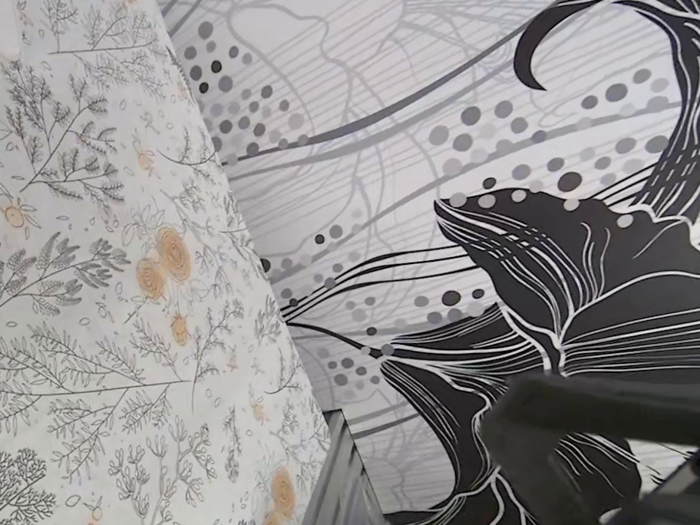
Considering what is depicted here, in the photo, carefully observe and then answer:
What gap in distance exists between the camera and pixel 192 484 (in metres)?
0.306

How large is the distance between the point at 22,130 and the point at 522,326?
455 mm

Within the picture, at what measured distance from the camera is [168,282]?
351 millimetres

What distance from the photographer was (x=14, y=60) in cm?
27.0

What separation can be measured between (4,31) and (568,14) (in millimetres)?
411

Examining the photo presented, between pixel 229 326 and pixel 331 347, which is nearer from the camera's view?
pixel 229 326

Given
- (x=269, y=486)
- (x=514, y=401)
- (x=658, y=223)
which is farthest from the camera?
(x=658, y=223)

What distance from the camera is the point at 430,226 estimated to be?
535 millimetres

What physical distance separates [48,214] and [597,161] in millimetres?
430

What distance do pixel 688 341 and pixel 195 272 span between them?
0.420 metres

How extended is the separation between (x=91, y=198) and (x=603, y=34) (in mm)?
401

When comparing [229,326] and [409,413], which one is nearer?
[229,326]

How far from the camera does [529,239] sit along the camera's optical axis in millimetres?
526

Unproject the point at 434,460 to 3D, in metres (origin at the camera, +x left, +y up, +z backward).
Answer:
(-0.088, -0.207, -0.598)

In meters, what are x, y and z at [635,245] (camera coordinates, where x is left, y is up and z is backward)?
(-0.223, 0.007, -0.515)

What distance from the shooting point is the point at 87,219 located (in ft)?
0.948

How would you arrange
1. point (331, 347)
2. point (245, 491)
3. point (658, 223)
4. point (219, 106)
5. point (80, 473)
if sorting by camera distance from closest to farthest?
1. point (80, 473)
2. point (245, 491)
3. point (658, 223)
4. point (219, 106)
5. point (331, 347)

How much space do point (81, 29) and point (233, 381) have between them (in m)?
0.261

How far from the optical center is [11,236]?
228 millimetres

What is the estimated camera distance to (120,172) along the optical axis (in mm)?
335

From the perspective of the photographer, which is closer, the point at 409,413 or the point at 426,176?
the point at 426,176

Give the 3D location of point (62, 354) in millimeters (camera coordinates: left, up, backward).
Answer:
(145, -42, -236)

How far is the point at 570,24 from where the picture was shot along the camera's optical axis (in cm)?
48.7
